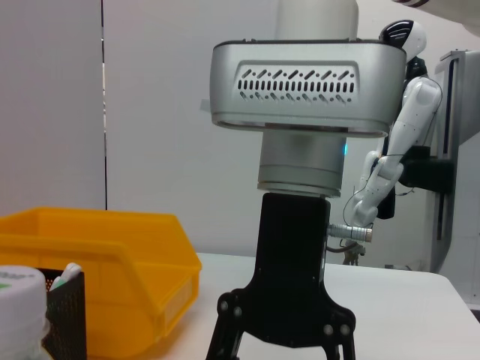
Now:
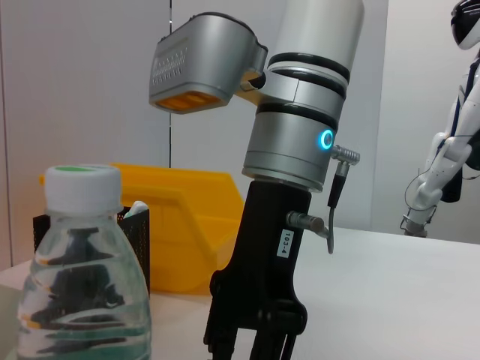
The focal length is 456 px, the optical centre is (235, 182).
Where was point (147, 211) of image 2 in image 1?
[82, 274]
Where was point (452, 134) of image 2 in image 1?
[384, 153]
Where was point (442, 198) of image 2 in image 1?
[377, 215]
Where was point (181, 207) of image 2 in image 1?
[121, 263]
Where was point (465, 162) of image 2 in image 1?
[398, 180]
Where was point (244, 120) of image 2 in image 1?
[186, 150]
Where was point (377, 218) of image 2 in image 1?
hidden
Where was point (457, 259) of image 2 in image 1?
[409, 291]
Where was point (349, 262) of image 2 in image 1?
hidden
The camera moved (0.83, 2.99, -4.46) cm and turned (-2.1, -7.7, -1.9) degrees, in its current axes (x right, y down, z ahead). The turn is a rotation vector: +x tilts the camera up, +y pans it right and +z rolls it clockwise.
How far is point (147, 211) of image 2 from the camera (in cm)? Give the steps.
In image 1: (82, 274)
Lens distortion: small
With the camera's turn undone = (82, 274) rotated by (2.1, 7.7, 1.9) degrees = (146, 250)
Disparity in y = 250 − 211 = 39 px
Pixels from centre = 250 − 182 = 68 px
Depth = (focal length × move down − pixels from centre × move ahead) / disparity = (456 × 2.99 − 68 × (-4.46)) / 39 = (1363.44 − (-303.28)) / 39 = 1666.72 / 39 = 42.7 cm
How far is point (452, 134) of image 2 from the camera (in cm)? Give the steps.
In image 1: (384, 153)
Lens distortion: small
With the camera's turn undone = (384, 153) rotated by (2.1, 7.7, 1.9) degrees = (457, 140)
Disparity in y = 140 − 134 = 6 px, too small to triangulate
Estimated depth ≈ 202.5 cm
